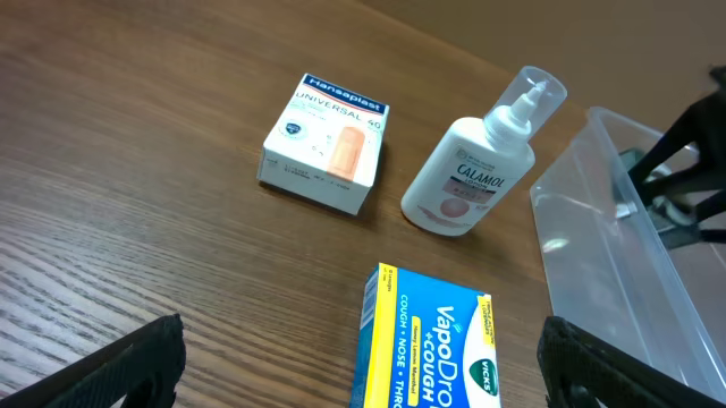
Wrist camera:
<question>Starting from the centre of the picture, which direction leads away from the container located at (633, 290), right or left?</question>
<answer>left</answer>
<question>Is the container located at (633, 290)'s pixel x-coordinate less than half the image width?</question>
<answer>no</answer>
